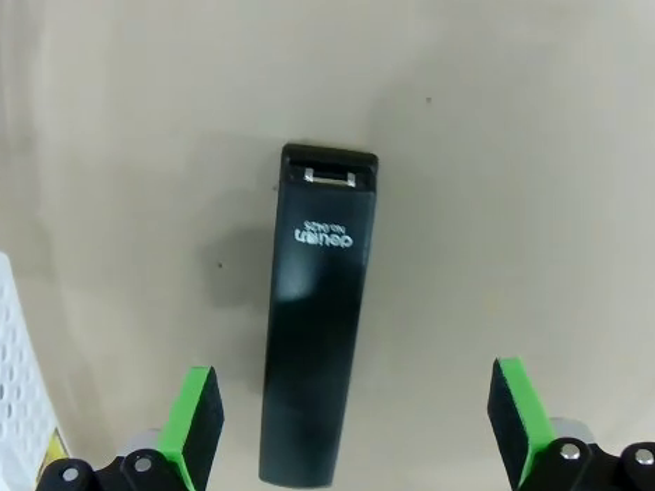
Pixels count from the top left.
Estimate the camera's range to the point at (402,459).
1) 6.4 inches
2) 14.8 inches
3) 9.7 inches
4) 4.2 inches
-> 3
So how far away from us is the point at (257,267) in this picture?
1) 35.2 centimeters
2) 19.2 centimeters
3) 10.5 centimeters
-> 2
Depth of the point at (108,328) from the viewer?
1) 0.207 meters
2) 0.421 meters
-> 1
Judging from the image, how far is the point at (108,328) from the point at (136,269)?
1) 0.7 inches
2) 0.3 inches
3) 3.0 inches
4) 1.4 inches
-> 4
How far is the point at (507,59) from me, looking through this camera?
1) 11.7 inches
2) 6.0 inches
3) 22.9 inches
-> 2
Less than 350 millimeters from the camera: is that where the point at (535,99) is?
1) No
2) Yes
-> 2
